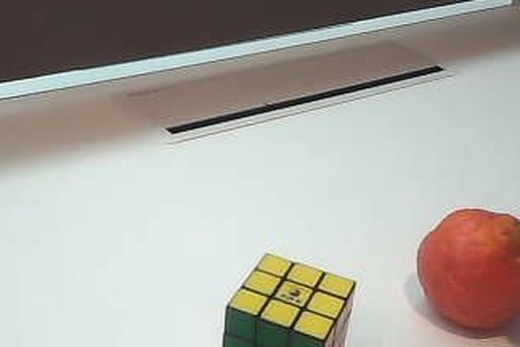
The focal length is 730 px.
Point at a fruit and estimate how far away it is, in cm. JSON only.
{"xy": [477, 257], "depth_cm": 43.9}
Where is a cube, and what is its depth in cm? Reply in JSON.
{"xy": [284, 330], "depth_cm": 38.0}
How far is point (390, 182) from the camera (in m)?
0.63
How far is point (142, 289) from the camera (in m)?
0.48
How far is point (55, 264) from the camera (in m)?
0.50
